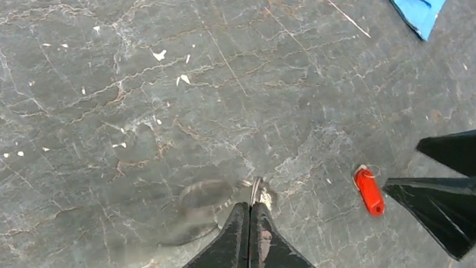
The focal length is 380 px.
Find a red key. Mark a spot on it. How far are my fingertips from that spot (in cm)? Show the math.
Where the fingertips would meet: at (250, 212), depth ≈ 14.9 cm
Red key: at (369, 191), depth ≈ 37.3 cm
Forward = object depth - fingertip depth = 37.3 - 14.9 = 22.4 cm
Right of the fingertips ≈ 11.5 cm
Down from the fingertips ≈ 0.7 cm
Straight-line distance = sqrt(forward^2 + right^2 + down^2) = sqrt(22.4^2 + 11.5^2 + 0.7^2) = 25.2 cm
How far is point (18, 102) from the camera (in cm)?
22.8
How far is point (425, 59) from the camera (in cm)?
48.1
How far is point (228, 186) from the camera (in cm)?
29.4
